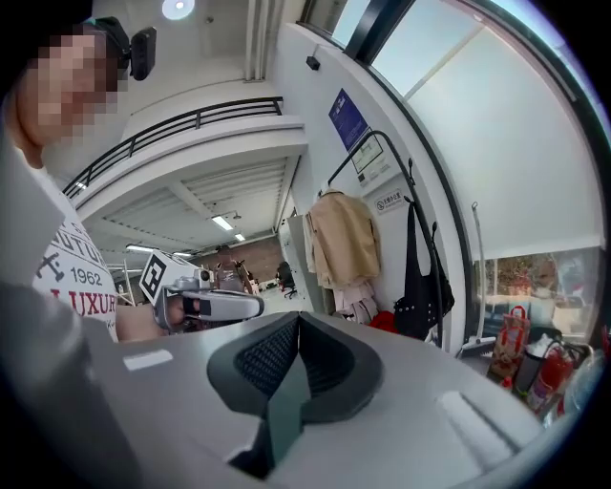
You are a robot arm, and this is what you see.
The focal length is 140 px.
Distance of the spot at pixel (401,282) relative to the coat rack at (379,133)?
100.5 cm
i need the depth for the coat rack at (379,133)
56.9 cm
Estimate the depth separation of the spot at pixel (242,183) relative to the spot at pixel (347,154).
156.7 cm
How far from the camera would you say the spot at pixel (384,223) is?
100.6 cm
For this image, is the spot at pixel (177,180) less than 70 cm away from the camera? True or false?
false
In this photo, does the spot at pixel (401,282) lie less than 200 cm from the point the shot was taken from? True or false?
true
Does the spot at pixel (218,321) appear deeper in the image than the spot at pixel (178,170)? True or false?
false
